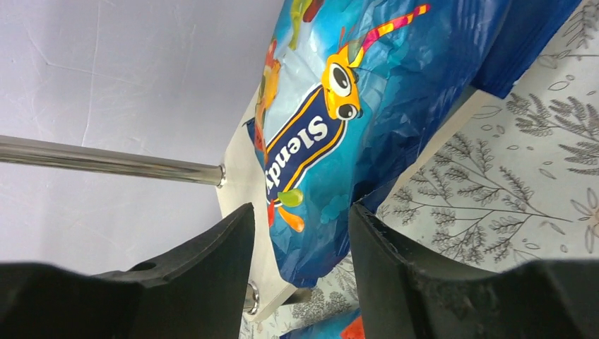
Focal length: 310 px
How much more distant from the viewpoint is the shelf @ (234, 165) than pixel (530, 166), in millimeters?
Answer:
177 millimetres
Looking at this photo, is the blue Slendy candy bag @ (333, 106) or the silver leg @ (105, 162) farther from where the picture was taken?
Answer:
the silver leg
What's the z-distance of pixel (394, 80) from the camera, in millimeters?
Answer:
121 millimetres
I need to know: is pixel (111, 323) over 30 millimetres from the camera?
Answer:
yep
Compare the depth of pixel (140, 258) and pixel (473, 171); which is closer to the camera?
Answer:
pixel (473, 171)
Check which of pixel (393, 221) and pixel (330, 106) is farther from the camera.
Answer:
pixel (393, 221)
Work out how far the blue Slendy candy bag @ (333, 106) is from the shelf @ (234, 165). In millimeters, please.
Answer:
233 millimetres
